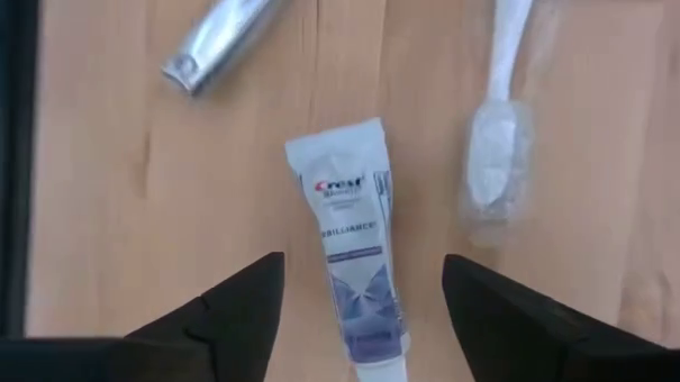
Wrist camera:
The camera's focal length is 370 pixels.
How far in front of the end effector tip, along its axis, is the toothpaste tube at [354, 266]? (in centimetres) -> 0.6 cm
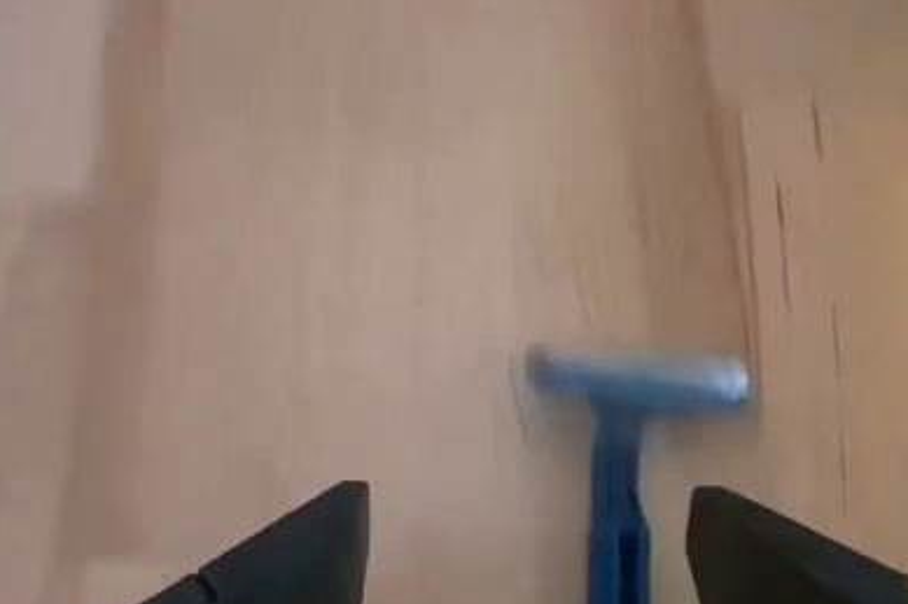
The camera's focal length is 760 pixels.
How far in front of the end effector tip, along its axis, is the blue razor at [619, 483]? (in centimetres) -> 3.1 cm
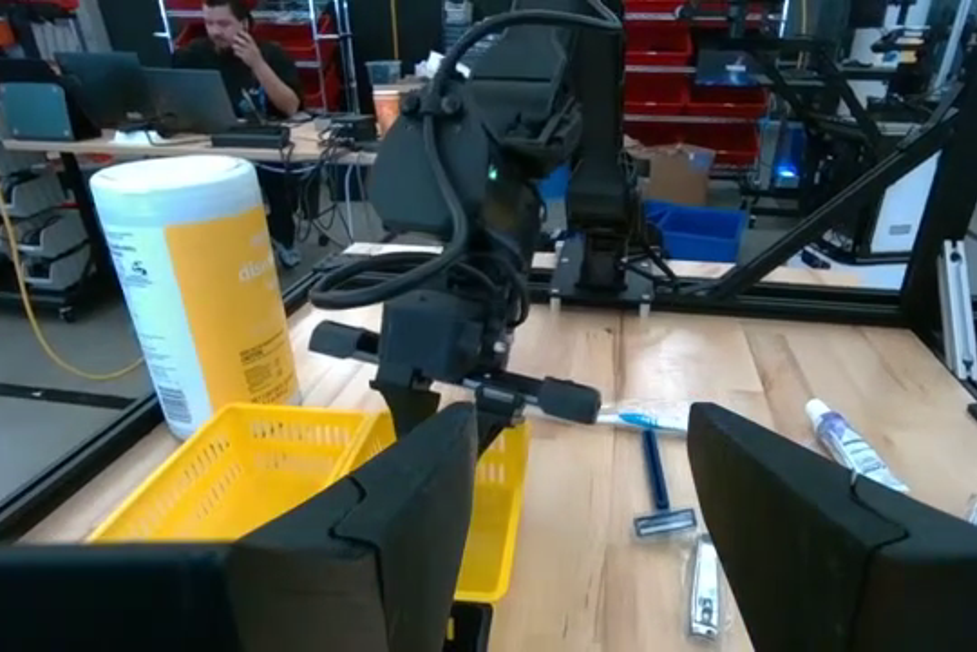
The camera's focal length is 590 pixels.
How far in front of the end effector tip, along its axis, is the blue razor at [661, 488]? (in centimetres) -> 26.3 cm
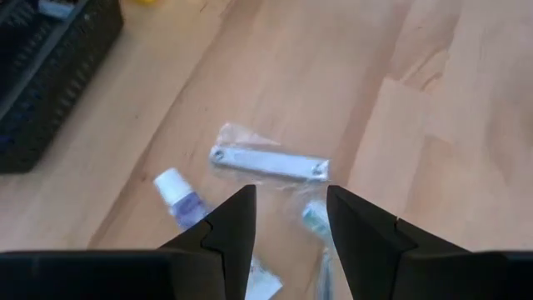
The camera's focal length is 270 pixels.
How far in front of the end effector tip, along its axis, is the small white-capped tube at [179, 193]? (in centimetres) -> 4.8 cm
